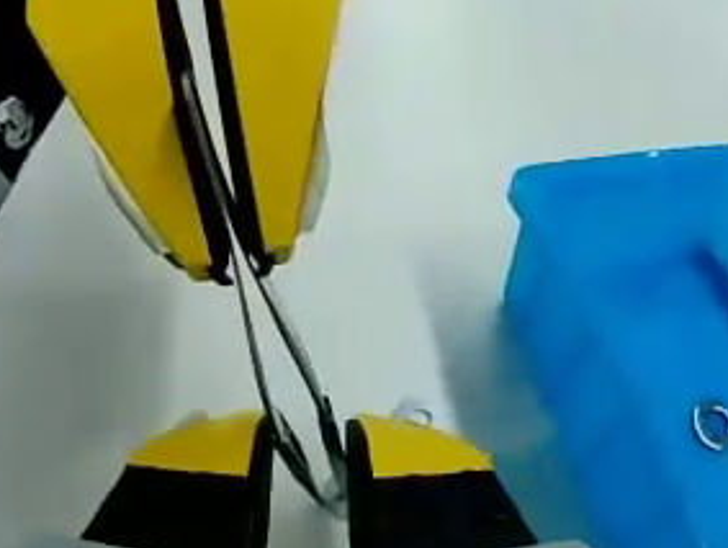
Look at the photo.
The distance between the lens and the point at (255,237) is 7 cm.
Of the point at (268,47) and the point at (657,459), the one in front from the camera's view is the point at (268,47).
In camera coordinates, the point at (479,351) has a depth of 18 cm.
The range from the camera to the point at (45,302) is 18 cm.
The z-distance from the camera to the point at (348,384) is 17 cm.
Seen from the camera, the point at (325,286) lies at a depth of 20 cm.
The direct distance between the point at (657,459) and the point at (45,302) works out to 20 cm.
